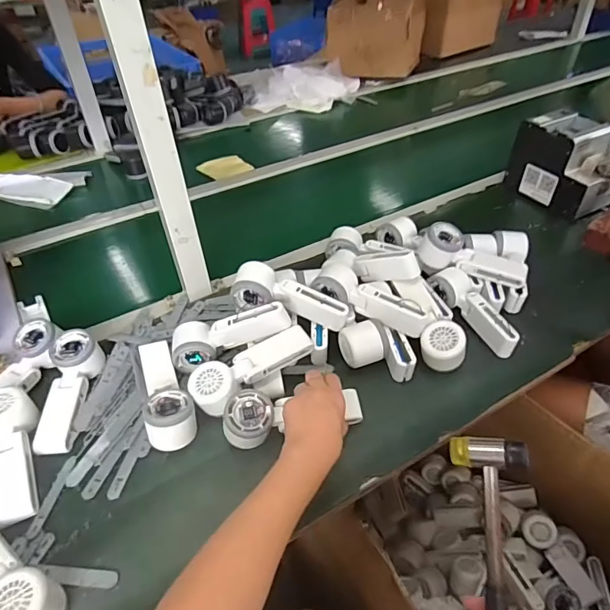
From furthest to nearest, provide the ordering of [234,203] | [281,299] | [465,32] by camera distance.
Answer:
[234,203] → [465,32] → [281,299]

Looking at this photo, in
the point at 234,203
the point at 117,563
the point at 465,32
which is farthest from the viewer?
the point at 234,203

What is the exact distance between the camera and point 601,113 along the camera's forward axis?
206.6 centimetres

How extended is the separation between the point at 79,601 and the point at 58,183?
922mm

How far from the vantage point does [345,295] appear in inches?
25.16

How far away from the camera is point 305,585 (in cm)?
76.4

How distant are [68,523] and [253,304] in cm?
34.1

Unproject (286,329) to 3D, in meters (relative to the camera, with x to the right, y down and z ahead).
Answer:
(-0.025, 0.035, 0.635)

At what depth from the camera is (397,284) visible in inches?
27.12

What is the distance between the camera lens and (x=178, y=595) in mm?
333

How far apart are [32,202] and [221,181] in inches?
16.67

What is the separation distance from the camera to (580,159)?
88.5 centimetres

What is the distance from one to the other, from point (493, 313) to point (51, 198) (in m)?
0.964

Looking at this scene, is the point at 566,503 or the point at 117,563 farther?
the point at 566,503

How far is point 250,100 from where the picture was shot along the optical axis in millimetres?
1448

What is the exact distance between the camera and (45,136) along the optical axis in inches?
47.74

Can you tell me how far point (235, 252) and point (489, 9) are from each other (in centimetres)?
172.1

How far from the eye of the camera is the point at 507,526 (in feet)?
2.804

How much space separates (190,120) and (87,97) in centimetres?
27.1

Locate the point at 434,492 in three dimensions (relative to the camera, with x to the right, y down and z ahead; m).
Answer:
(0.289, 0.420, 1.007)

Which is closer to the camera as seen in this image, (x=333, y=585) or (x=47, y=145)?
(x=333, y=585)

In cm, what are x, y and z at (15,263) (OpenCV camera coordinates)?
(-55.9, -7.9, 89.6)

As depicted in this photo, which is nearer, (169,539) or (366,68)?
(169,539)
